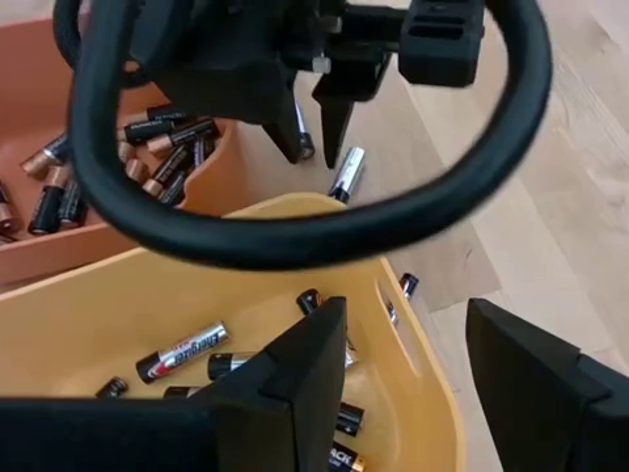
With the camera's rightward direction counted as positive, is the sideways correction the gripper needs to line up with the battery located at 155,366 positive or negative?

negative

If you covered the left half of this photo with your hand, would most of the battery located at 155,366 still be visible?

no

If the camera had to face the yellow tray located at 59,334 squarely, which way would it rotate, right or left?

left

